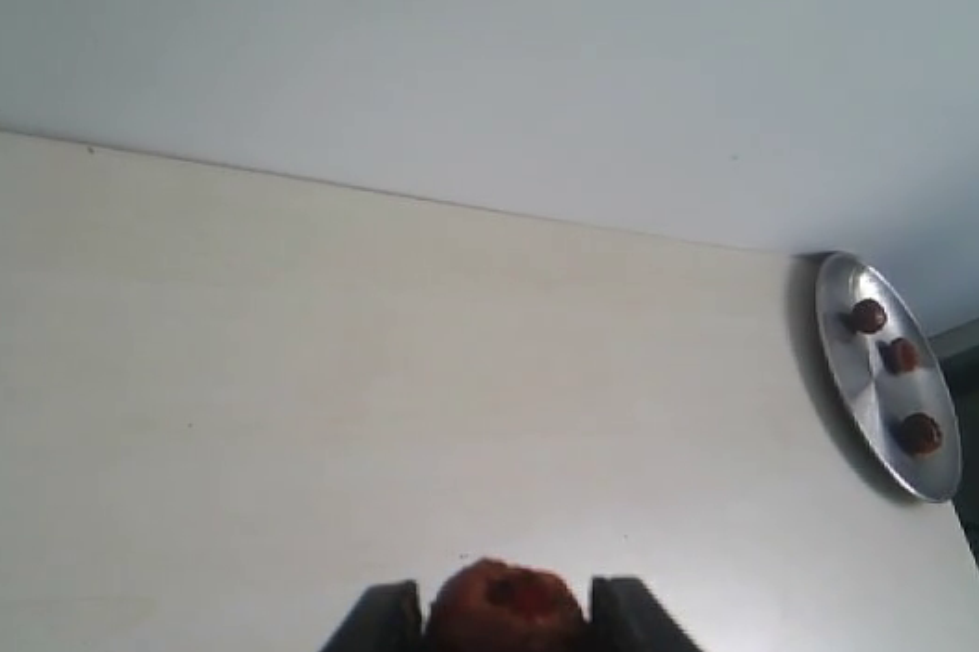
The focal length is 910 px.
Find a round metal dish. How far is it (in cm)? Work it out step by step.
Pixel: (877, 398)
Opposite edges: (833, 254), (942, 500)
Size in the image = sqrt((942 - 833)^2 + (500 - 254)^2) = 269 px
True size ≈ 20.4 cm
Depth = focal length * true size / size in the image = 910 * 20.4 / 269 = 69.0 cm
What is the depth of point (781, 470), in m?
0.565
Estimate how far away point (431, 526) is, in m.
0.359
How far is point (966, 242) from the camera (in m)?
0.825
